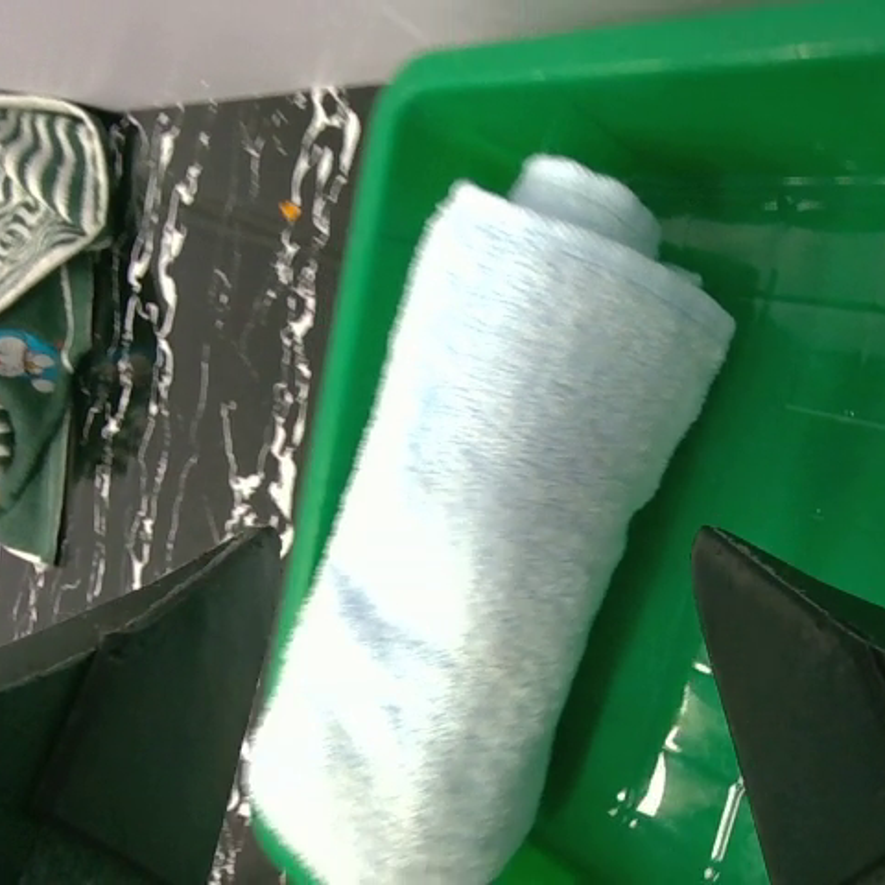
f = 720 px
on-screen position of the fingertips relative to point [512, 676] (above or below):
above
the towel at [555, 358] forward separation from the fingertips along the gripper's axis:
4 cm
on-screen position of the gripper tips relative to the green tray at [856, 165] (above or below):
below
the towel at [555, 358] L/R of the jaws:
right
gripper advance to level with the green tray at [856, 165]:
8 cm
